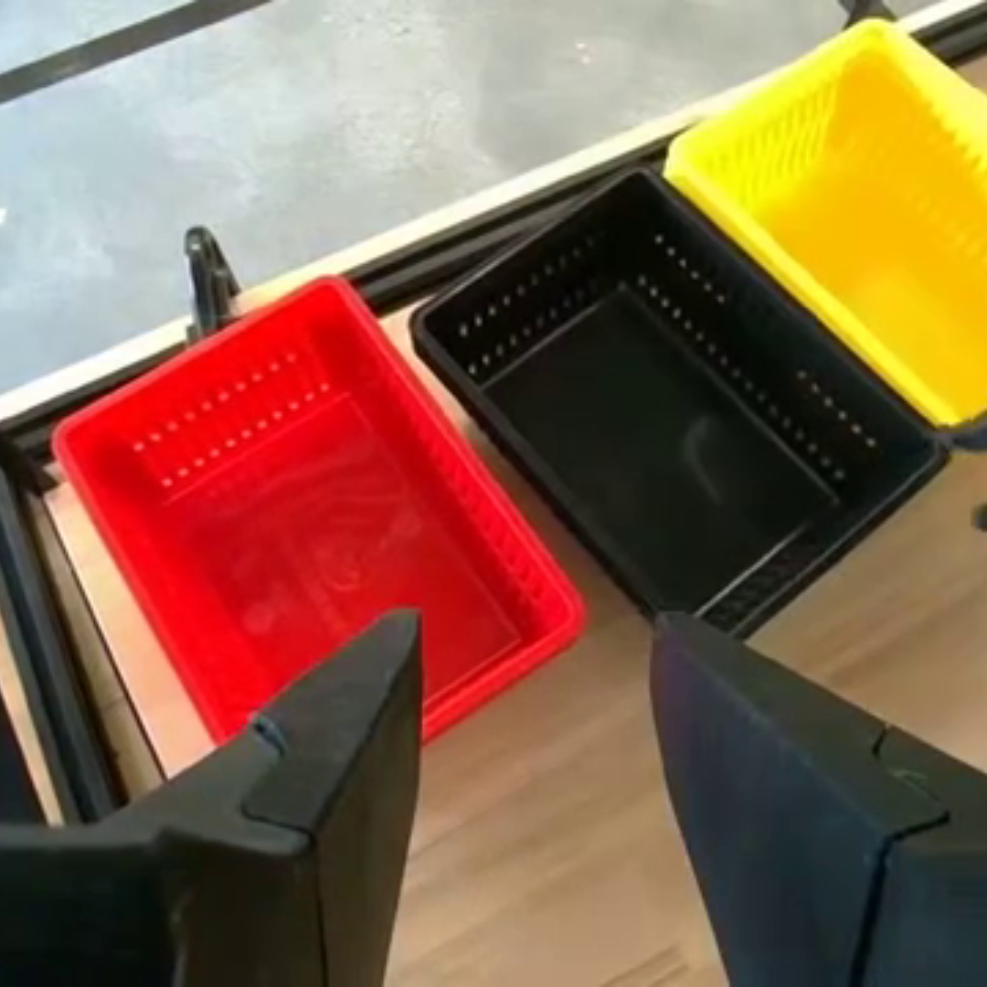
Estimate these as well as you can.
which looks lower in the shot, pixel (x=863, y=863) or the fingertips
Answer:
pixel (x=863, y=863)
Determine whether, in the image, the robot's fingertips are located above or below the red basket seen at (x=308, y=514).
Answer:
below
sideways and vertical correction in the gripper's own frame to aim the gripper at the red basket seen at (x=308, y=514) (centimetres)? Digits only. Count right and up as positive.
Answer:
[-7.7, -7.1]
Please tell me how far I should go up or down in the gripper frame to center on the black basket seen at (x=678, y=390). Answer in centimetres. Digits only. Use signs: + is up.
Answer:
-3.0
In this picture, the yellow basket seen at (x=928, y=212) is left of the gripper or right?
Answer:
right
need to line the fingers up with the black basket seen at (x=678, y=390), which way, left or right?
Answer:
right
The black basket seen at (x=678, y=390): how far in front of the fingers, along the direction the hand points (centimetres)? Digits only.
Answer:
28.0
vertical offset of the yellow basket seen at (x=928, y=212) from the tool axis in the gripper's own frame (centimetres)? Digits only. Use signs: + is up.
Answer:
4.3
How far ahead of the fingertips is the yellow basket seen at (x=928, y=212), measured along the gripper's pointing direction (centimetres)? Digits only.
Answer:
30.5
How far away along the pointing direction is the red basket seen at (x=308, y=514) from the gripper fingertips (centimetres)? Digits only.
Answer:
23.8
